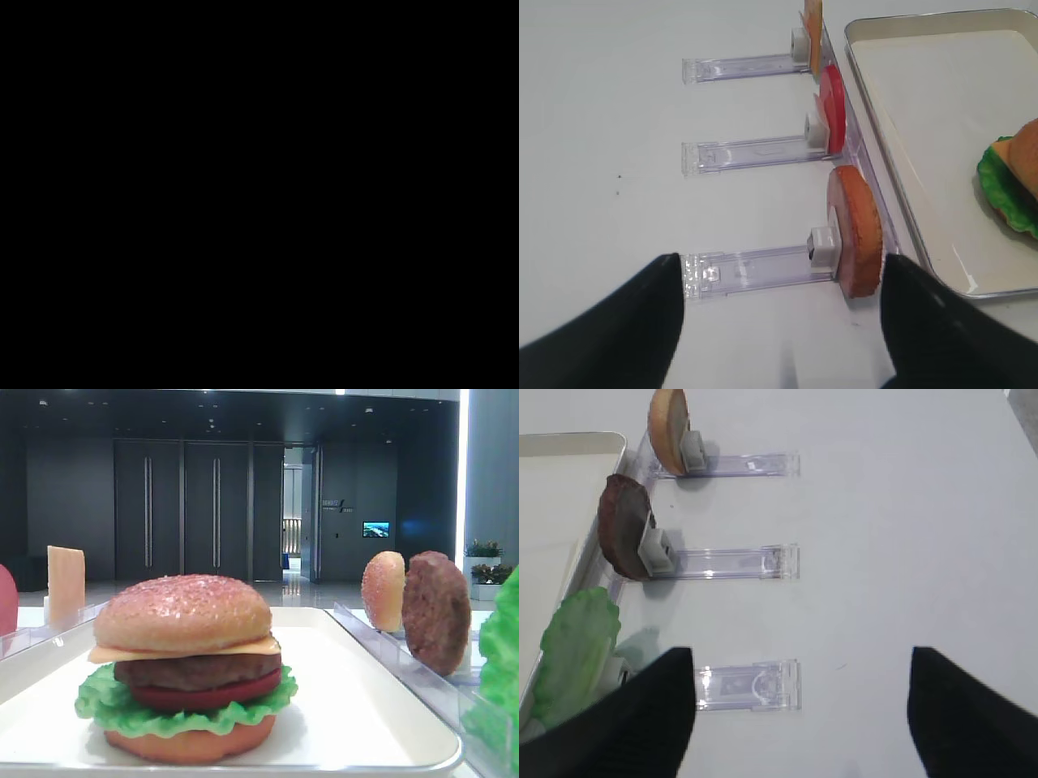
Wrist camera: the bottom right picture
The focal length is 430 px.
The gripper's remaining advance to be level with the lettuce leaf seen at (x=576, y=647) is 141mm.
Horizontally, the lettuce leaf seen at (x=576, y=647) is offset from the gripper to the left.
